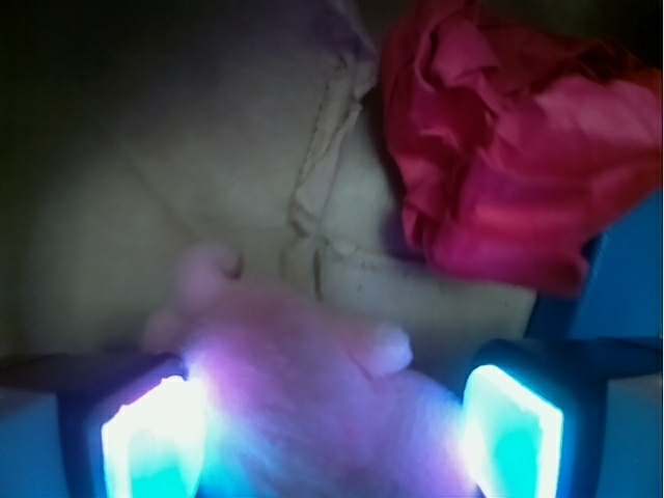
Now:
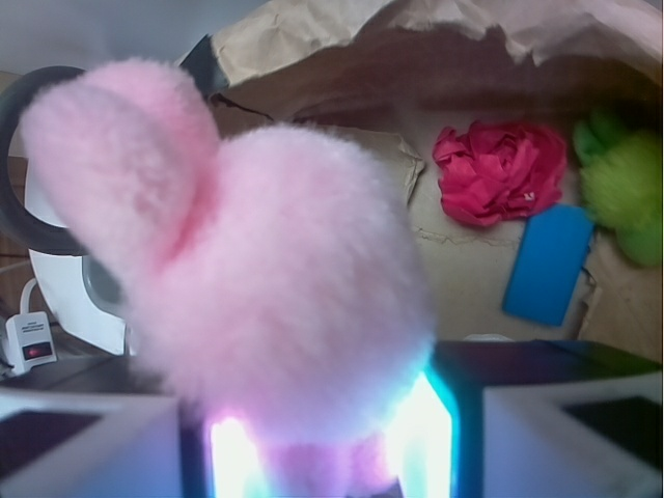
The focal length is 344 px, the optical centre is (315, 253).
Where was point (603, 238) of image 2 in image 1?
out of view
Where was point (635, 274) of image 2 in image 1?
out of view
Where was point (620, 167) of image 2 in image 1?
out of view
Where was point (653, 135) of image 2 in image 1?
out of view
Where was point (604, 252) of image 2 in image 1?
out of view
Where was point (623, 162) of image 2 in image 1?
out of view
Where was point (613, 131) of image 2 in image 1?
out of view
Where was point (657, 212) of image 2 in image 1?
out of view
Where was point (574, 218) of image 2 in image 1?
out of view
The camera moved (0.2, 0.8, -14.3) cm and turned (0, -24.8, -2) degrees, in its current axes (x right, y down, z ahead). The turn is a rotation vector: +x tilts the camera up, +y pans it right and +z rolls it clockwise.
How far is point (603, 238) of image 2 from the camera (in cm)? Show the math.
Match in image 1: out of view, so can't triangulate
Depth by eye ~ 15.6 cm
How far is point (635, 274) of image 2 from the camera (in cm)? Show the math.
Match in image 1: out of view, so can't triangulate
Depth by eye ~ 15.1 cm
